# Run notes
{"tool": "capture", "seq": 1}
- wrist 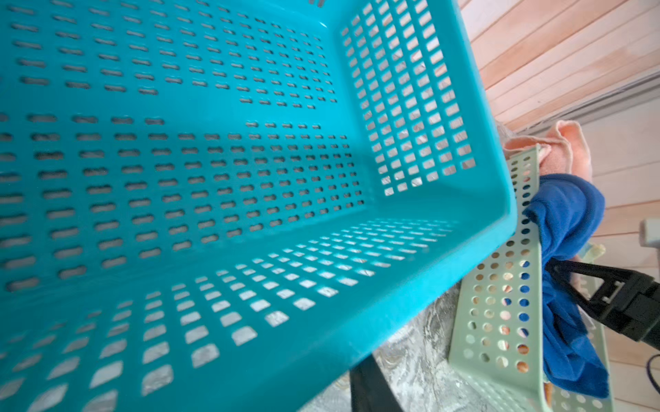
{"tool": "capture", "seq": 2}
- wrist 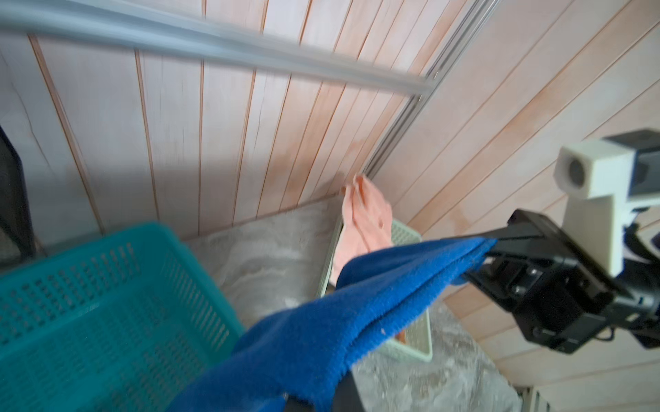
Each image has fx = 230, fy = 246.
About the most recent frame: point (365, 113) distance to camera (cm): 59.2
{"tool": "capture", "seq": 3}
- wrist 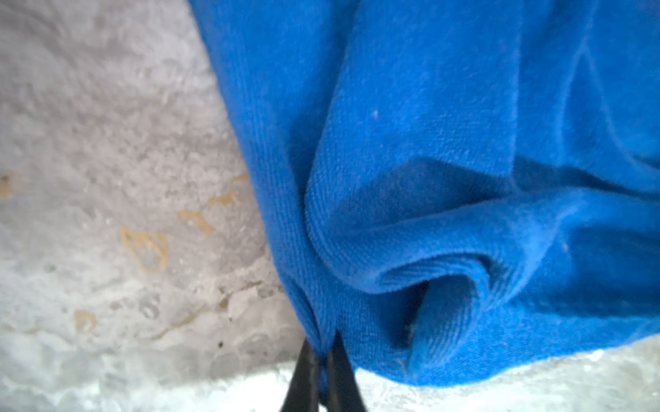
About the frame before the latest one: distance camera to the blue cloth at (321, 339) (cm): 7.7
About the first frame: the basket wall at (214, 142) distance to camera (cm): 15.4
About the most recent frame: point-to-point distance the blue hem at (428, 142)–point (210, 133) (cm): 6.9
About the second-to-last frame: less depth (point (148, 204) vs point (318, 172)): point (148, 204)
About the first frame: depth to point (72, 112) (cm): 11.8
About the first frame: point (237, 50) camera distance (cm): 17.7
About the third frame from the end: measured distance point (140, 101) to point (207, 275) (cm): 10.3
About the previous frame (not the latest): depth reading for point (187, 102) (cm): 31.6
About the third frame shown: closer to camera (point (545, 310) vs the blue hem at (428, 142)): blue hem at (428, 142)
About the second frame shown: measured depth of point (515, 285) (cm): 19.5
